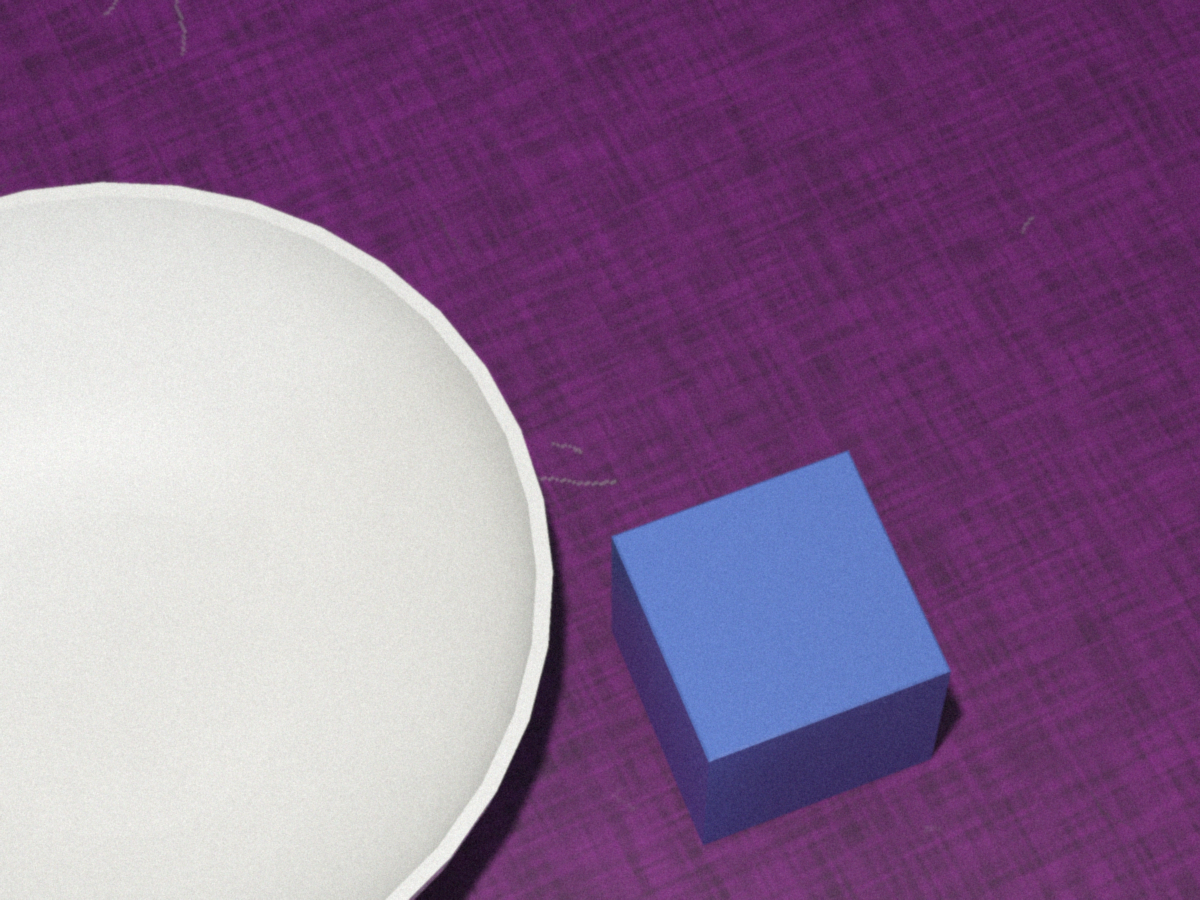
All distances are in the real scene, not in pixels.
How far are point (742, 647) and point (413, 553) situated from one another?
0.081m

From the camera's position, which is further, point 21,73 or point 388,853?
point 21,73

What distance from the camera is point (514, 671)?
0.715 meters

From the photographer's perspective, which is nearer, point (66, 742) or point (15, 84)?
point (66, 742)

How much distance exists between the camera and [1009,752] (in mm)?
745

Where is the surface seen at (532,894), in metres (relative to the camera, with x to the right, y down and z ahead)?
(-0.013, 0.087, 0.733)

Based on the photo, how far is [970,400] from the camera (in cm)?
77.8

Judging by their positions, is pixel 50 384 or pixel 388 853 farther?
pixel 50 384

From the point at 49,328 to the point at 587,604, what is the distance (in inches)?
4.86

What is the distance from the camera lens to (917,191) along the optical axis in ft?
2.619

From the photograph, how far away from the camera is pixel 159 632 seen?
2.467 feet

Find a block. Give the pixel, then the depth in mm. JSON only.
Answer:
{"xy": [776, 646], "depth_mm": 702}

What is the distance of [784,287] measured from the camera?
31.05 inches

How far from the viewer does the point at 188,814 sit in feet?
2.414

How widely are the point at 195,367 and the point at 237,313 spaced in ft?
0.049

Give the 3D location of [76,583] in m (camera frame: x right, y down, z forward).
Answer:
(-0.106, 0.027, 0.756)

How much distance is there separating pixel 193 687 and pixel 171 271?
8.5cm

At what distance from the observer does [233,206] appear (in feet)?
2.436
